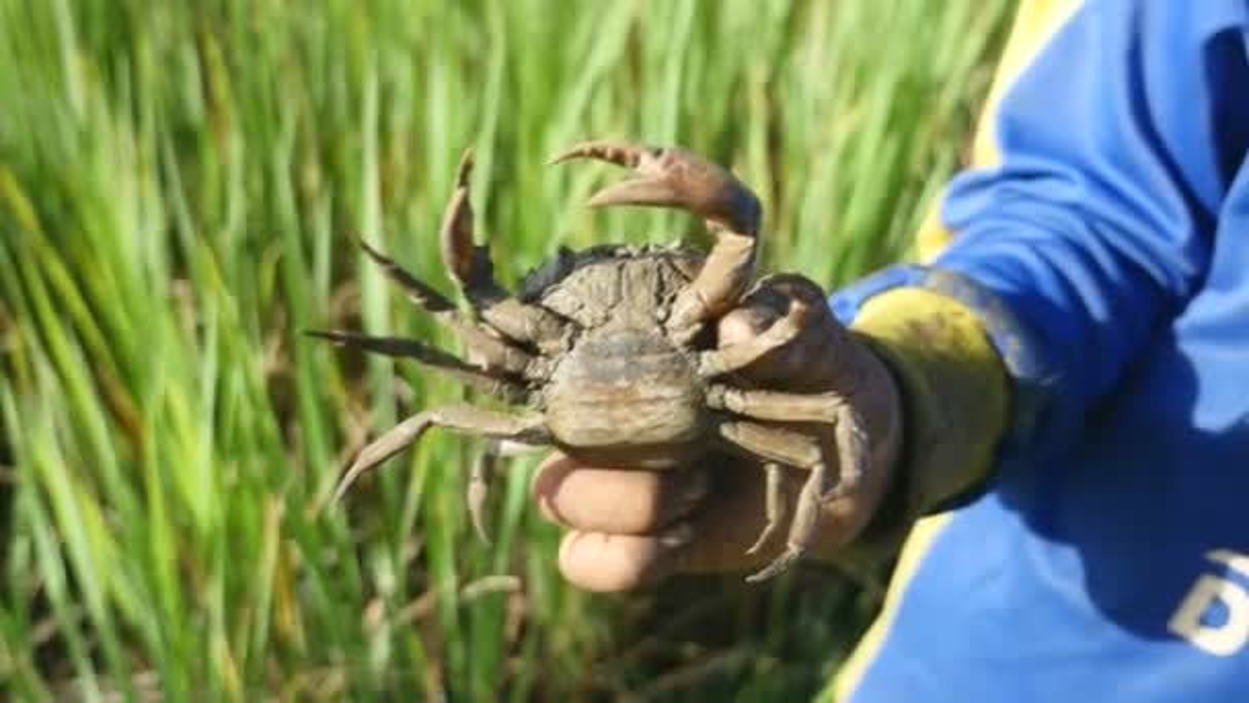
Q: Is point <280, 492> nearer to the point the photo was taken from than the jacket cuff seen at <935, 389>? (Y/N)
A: N
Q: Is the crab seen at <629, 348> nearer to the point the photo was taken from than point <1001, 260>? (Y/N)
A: Y
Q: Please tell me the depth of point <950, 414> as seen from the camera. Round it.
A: 0.97 m
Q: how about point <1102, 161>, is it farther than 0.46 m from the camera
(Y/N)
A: Y
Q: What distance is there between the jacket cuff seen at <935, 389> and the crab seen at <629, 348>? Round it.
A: 0.14 m
